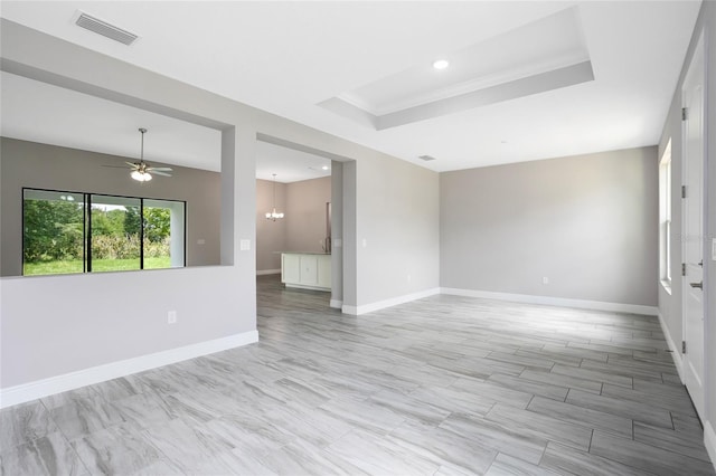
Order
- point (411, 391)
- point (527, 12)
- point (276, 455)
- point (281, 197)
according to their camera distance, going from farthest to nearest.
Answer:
point (281, 197) > point (411, 391) > point (527, 12) > point (276, 455)

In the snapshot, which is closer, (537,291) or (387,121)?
(387,121)

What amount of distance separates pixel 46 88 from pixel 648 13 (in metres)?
5.64

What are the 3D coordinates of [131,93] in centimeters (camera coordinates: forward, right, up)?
(308, -197, 126)

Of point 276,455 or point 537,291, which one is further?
point 537,291

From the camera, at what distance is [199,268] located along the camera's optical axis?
369 cm

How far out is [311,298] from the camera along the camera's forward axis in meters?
7.11

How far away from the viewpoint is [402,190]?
21.9ft

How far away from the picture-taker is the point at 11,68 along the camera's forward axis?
2.59 metres

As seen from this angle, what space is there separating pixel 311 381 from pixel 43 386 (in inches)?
79.8

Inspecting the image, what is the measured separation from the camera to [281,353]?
12.3 feet

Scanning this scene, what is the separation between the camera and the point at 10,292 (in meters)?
2.57

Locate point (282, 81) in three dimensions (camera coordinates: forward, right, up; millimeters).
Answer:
(3420, -729, 1518)

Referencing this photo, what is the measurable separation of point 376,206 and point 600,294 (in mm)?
4069

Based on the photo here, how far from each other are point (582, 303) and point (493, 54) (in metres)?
4.76

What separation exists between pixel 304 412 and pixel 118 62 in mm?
3211

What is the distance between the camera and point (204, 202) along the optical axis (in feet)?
29.6

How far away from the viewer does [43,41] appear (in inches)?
103

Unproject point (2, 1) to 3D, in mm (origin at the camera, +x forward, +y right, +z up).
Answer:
(2254, -2260, 1506)

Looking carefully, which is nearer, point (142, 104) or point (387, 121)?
point (142, 104)

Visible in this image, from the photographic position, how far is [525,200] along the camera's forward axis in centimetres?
672

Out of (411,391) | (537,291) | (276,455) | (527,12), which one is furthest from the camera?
(537,291)

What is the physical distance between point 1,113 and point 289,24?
15.9 feet
